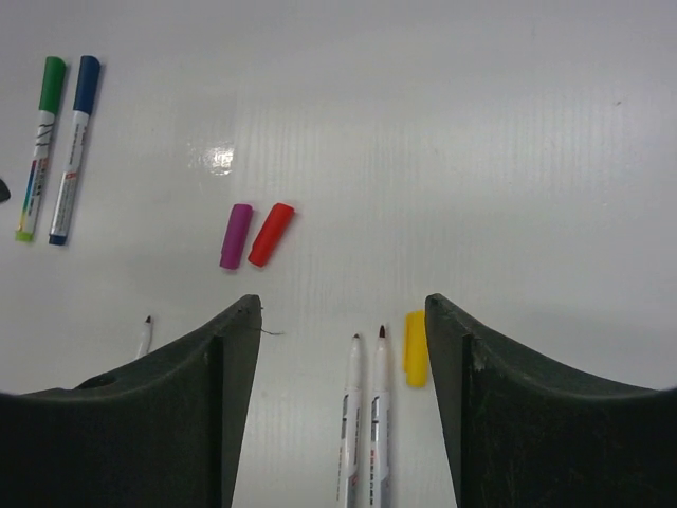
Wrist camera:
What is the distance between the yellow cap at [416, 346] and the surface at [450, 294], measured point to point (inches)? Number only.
1.3
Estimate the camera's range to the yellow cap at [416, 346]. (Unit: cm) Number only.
22.4
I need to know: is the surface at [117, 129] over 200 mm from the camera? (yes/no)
yes
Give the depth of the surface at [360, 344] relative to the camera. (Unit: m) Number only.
0.238
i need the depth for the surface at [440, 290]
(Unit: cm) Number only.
23.0
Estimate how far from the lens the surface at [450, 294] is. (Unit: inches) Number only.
9.0
